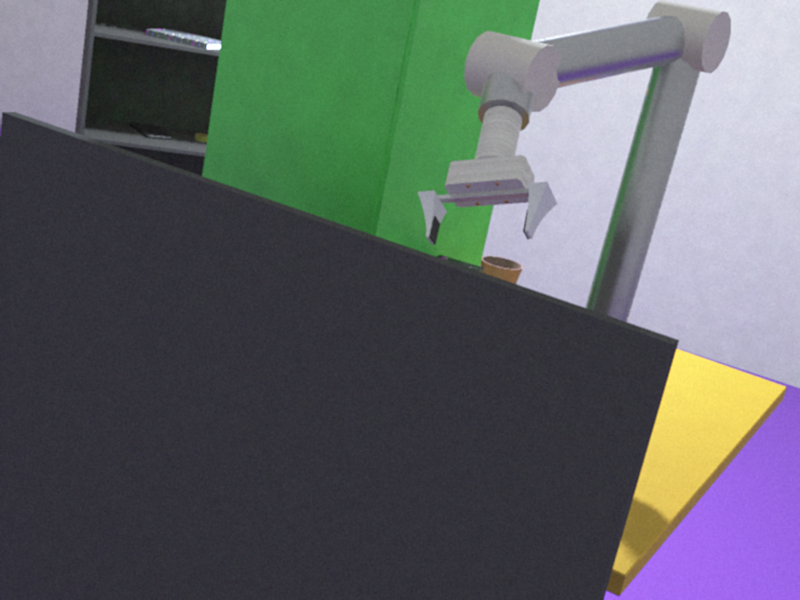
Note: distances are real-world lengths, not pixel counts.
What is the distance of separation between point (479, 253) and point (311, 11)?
0.46 metres

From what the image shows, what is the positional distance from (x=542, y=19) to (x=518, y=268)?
9.051ft

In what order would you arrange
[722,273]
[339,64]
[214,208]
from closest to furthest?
[214,208] < [339,64] < [722,273]

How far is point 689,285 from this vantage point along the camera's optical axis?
4.55 metres

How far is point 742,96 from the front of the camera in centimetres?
431.3

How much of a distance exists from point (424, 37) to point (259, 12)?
0.29m

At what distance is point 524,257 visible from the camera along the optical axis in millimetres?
4870

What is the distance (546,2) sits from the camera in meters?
4.61

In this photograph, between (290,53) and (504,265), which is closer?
(290,53)

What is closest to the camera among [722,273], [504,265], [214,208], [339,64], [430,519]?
[430,519]

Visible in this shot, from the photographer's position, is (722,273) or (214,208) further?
(722,273)

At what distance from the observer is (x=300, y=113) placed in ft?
4.95

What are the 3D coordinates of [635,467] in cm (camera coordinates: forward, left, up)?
(103.6, -23.0, -16.4)

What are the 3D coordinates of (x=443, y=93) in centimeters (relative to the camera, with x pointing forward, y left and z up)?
(146.5, -6.0, 28.6)

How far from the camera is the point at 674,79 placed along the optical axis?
134.5 centimetres

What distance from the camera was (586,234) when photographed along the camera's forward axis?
4.72 m

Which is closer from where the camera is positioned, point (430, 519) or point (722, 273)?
point (430, 519)

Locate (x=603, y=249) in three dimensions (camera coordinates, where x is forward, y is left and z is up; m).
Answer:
(1.429, -0.275, 0.068)

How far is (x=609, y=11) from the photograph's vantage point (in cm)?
449.1

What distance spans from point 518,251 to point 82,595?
358.6cm

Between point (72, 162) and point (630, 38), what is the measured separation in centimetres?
71.9

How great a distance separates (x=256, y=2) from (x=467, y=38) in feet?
1.04

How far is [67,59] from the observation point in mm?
5875
